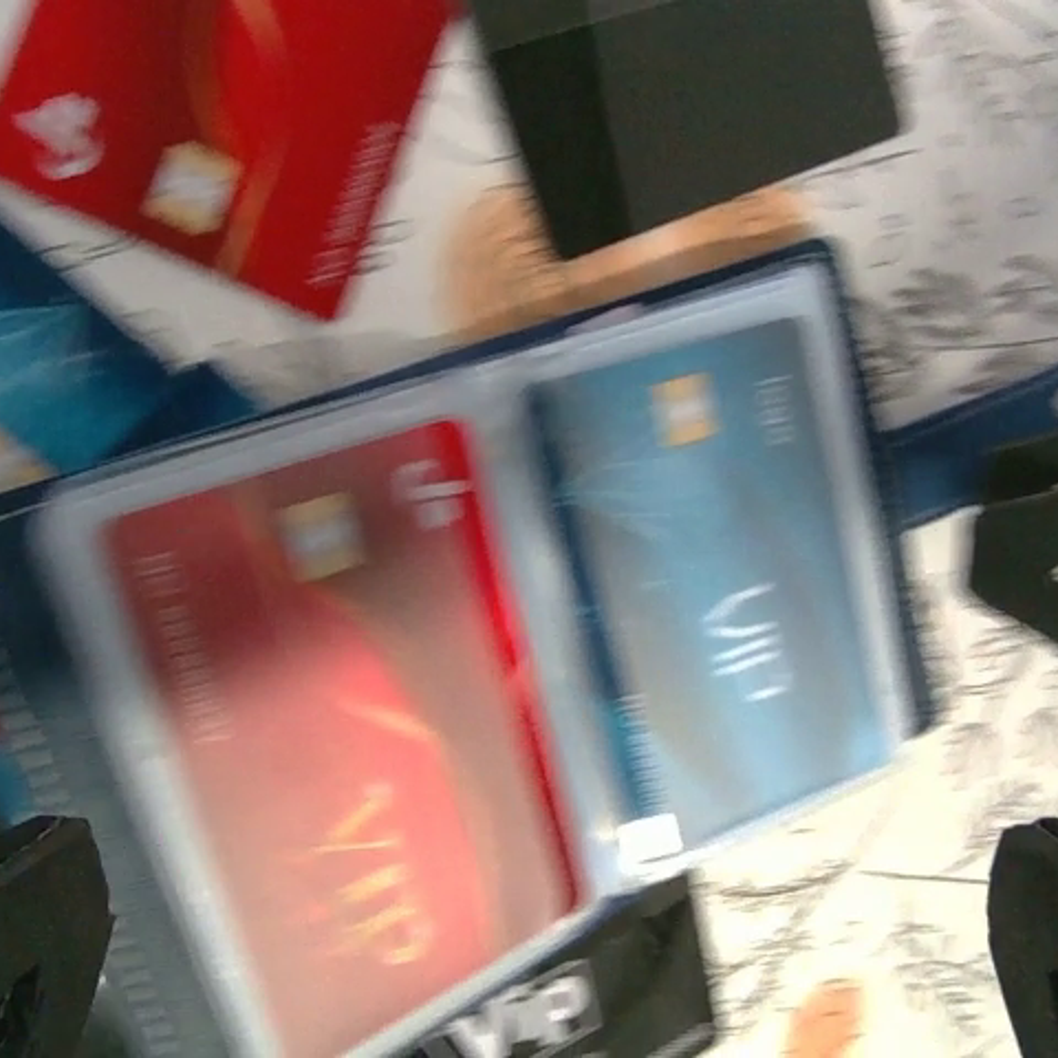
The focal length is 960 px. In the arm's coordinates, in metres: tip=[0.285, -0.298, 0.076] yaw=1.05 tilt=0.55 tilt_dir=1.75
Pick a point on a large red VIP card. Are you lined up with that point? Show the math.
Large red VIP card: at (311, 589)
Going straight down, the gripper lands at: (405, 733)
Gap right in the picture ≈ -0.013 m
Gap up in the picture ≈ 0.023 m
Picture right, in the arm's axes = (cos(yaw), sin(yaw)) = (cos(1.05), sin(1.05)) = (0.498, 0.867)
Picture up, in the arm's axes = (-sin(yaw), cos(yaw)) = (-0.867, 0.498)
Move = gap right × picture right + gap up × picture up = -0.013 × (0.498, 0.867) + 0.023 × (-0.867, 0.498) = (-0.026, 0.000) m
New position = tip + move = (0.285, -0.298) + (-0.026, 0.000) = (0.259, -0.298) m
Distance to move = √((-0.026)² + 0.000²) = 0.026 m
Lined up (within 0.02 m)? 0.026 ≥ 0.02, so no
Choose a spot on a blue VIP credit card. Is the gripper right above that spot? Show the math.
Blue VIP credit card: at (688, 452)
Going straight down, the gripper lands at: (405, 733)
Gap right in the picture ≈ 0.051 m
Gap up in the picture ≈ 0.040 m
Picture right, in the arm's axes = (cos(yaw), sin(yaw)) = (cos(1.05), sin(1.05)) = (0.498, 0.867)
Picture up, in the arm's axes = (-sin(yaw), cos(yaw)) = (-0.867, 0.498)
Move = gap right × picture right + gap up × picture up = 0.051 × (0.498, 0.867) + 0.040 × (-0.867, 0.498) = (-0.009, 0.064) m
New position = tip + move = (0.285, -0.298) + (-0.009, 0.064) = (0.276, -0.234) m
Distance to move = √((-0.009)² + 0.064²) = 0.065 m
Lined up (within 0.02 m)? 0.065 ≥ 0.02, so no
